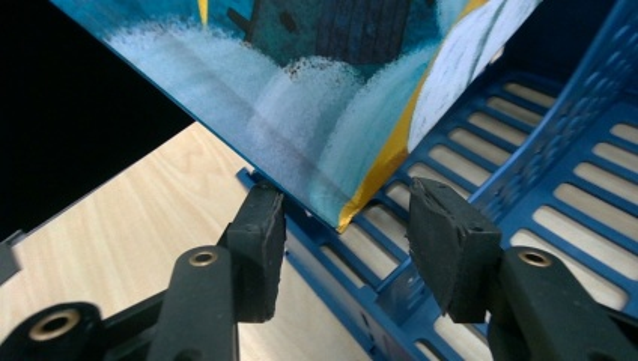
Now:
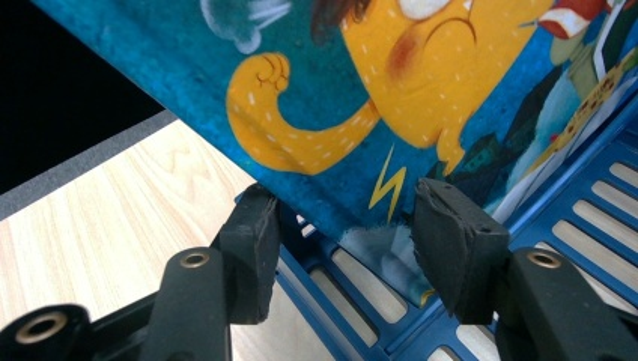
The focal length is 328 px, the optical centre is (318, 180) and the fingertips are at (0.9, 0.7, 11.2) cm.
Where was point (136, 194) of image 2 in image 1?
[156, 195]
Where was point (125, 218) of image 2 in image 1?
[147, 217]
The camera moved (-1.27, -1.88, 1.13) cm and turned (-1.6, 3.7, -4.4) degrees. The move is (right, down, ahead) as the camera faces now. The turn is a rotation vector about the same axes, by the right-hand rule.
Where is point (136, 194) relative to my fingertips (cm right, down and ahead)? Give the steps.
In image 1: (156, 195)
Lens distortion: small
With the camera's turn undone = (156, 195) rotated by (1.6, -3.7, 4.4) degrees = (128, 172)
Disparity in y = 172 − 194 = -22 px
Pixels from centre = 172 − 180 = -8 px
Depth = (focal length × move down − pixels from centre × move ahead) / disparity = (328 × (-1.88) − (-8) × 1.13) / (-22) = (-616.64 − (-9.04)) / (-22) = -607.6 / (-22) = 27.6 cm
Right of the camera ≈ -15.5 cm
Down from the camera ≈ 1.2 cm
Offset = (right, down, depth) − fingertips = (-15.5, 1.2, 27.6) − (0.9, 0.7, 11.2) = (-16.4, 0.5, 16.4) cm
Between the fingers? no
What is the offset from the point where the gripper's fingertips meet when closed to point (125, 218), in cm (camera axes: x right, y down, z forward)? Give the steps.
In image 1: (147, 217)
Lens distortion: small
With the camera's turn undone = (147, 217) rotated by (1.6, -3.7, 4.4) degrees = (117, 194)
Disparity in y = 194 − 218 = -24 px
Pixels from centre = 194 − 180 = 14 px
Depth = (focal length × move down − pixels from centre × move ahead) / disparity = (328 × (-1.88) − 14 × 1.13) / (-24) = (-616.64 − 15.82) / (-24) = -632.46 / (-24) = 26.4 cm
Right of the camera = (x − centre x) × depth / focal length = (125 − 318) × 26.4 / 328 = -15.5 cm
Down from the camera = (y − centre y) × depth / focal length = (218 − 180) × 26.4 / 328 = 3.1 cm
Offset = (right, down, depth) − fingertips = (-15.5, 3.1, 26.4) − (0.9, 0.7, 11.2) = (-16.4, 2.4, 15.2) cm
Between the fingers? no
